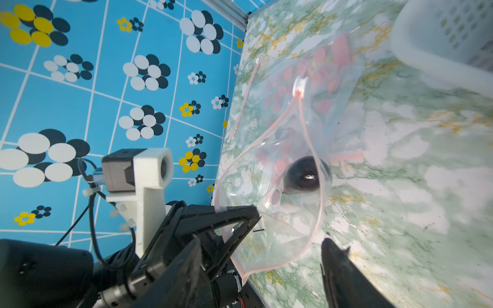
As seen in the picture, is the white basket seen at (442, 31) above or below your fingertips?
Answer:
Above
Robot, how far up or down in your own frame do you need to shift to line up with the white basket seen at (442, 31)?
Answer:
Up by 11.2cm
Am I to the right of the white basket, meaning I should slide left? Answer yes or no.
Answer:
No
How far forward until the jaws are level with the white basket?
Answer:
14.9cm
